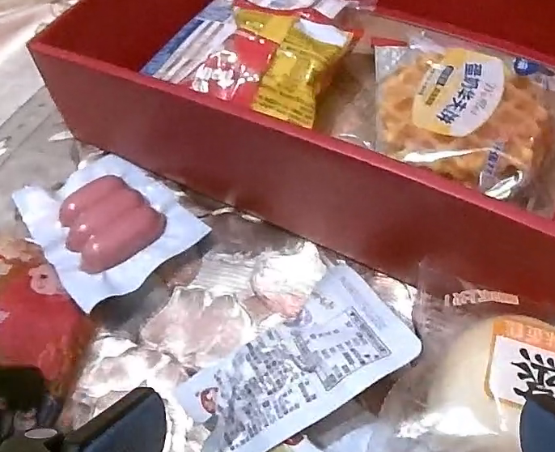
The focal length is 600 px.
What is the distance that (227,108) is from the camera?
22.6 centimetres

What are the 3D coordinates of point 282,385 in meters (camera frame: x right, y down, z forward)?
(0.001, 0.055, 0.205)

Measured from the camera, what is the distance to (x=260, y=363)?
0.213 metres

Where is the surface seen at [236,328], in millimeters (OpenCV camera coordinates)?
(-17, 42, 245)

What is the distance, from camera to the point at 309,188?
0.756 ft

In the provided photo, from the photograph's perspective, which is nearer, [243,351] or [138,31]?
[243,351]

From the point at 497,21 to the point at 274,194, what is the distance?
0.179 meters

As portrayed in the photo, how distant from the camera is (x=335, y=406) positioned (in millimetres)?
192

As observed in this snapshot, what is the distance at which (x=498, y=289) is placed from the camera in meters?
0.203

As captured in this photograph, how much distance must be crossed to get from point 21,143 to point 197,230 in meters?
0.151

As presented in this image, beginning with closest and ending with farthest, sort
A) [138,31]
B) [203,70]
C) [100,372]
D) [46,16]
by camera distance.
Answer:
[100,372] → [203,70] → [138,31] → [46,16]

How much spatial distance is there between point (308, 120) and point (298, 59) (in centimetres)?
3.3

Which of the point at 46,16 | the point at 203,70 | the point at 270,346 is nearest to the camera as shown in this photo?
the point at 270,346

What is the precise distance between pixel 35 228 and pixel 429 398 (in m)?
0.207

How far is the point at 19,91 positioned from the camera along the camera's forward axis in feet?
1.240

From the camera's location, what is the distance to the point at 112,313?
26.0 cm

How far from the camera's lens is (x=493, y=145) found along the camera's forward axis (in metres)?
0.229

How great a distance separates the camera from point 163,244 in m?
0.269

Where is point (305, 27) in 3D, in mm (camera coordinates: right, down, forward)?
(13, -104, 304)

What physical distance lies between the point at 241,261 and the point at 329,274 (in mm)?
44

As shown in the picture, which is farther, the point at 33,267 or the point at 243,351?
the point at 33,267

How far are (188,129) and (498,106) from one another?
0.131m

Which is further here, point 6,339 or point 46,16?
point 46,16
